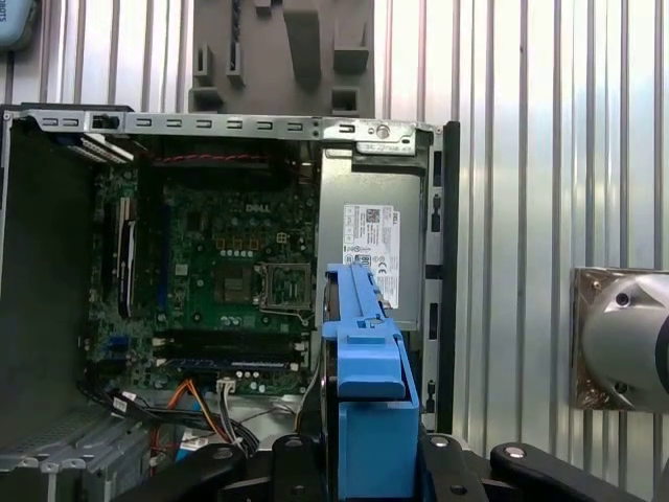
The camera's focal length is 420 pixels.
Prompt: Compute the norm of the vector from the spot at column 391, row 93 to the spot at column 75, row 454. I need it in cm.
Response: 46.6 cm

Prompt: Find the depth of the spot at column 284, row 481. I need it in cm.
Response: 9.3 cm

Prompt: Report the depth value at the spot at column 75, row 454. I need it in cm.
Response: 32.5 cm

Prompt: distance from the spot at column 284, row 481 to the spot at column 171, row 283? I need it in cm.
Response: 39.4 cm

